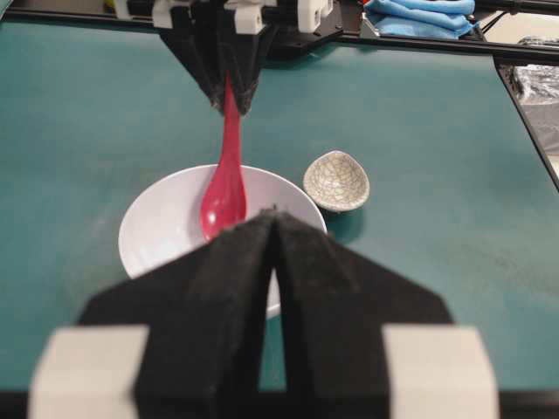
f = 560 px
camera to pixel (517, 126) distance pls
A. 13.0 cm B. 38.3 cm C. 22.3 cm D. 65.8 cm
D. 65.8 cm
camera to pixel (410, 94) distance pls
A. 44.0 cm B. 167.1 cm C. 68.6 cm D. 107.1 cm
C. 68.6 cm
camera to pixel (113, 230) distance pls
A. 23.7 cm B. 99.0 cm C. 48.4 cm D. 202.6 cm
C. 48.4 cm
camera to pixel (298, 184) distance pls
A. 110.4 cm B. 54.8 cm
B. 54.8 cm
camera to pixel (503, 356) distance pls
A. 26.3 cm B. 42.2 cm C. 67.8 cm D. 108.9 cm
B. 42.2 cm
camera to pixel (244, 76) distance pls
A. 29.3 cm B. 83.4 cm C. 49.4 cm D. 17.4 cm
A. 29.3 cm
